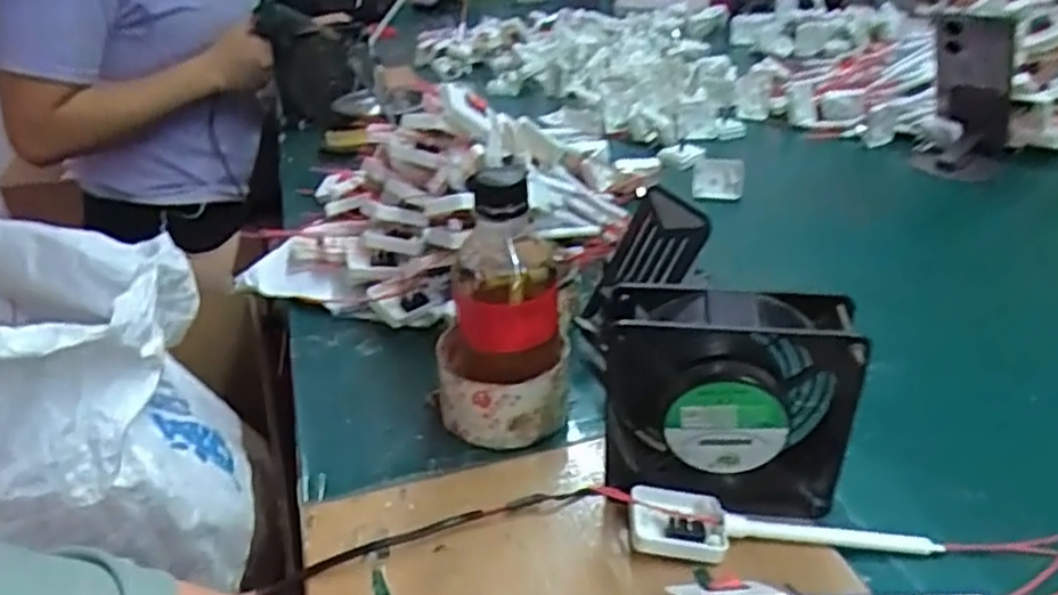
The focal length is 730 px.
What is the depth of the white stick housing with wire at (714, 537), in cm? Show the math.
Edges: (629, 504), (944, 553)
Physical span ≈ 16.6 cm
Apparent span = √((944 − 629)² + (553 − 504)²) = 319 px
Distance = focal length × physical span / apparent span = 730 × 16.6 / 319 = 38.0 cm
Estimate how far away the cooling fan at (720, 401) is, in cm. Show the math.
Edges: (603, 374), (866, 374)
Physical span ≈ 13.7 cm
Apparent span = 866 − 603 = 263 px
Distance = focal length × physical span / apparent span = 730 × 13.7 / 263 = 38.0 cm
